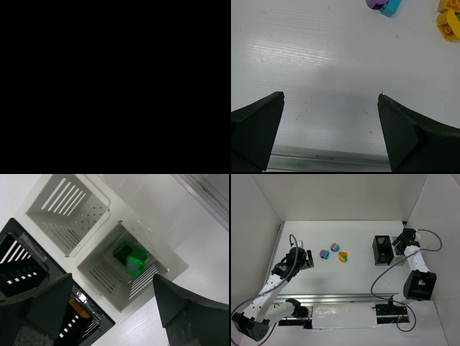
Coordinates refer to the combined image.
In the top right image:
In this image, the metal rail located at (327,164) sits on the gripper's left.
